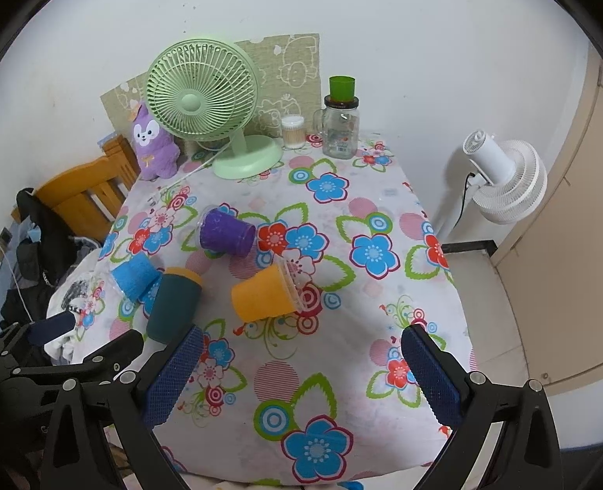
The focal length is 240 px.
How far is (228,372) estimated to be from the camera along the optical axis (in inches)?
10.97

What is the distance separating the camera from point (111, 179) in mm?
615

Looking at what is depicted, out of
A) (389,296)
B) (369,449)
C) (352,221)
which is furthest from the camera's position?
(352,221)

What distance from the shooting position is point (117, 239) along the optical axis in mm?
447

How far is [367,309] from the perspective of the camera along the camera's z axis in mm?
319

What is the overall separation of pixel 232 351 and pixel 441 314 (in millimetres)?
307

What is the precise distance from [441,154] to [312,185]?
523mm

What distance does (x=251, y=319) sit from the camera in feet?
0.973

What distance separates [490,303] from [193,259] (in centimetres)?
140.4

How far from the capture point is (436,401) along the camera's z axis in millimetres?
66

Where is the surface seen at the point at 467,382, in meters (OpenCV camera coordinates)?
(0.059, 0.047, 0.059)

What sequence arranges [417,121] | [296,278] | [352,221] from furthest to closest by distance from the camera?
[417,121] → [352,221] → [296,278]

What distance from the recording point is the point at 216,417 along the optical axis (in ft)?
0.791

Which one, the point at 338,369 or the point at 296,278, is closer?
the point at 338,369

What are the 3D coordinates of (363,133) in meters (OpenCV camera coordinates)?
(0.172, -0.311, 0.604)

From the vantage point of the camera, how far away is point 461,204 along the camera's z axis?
0.644 metres

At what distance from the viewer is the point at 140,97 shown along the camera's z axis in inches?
17.61

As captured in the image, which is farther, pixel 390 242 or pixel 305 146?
pixel 305 146

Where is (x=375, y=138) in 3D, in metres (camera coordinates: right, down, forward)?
(0.199, -0.291, 0.586)

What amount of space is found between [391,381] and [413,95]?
67.3 cm

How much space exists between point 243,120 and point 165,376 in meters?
0.434

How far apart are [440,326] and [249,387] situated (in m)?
0.279
